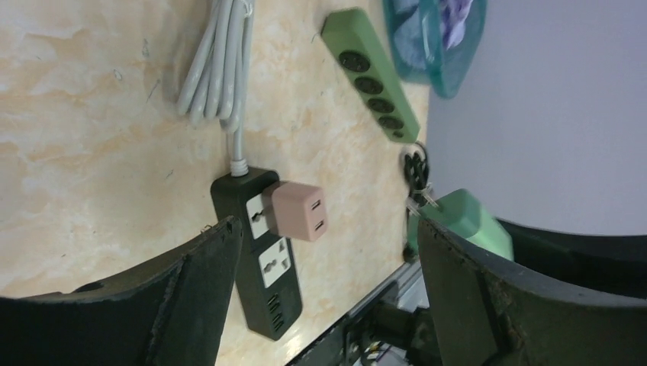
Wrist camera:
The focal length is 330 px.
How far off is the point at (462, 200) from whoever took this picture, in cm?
17.5cm
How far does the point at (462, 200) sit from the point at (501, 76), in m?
0.637m
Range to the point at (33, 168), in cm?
16.6cm
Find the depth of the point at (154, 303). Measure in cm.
7.5cm
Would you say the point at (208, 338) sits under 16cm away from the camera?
yes
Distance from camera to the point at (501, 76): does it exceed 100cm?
no
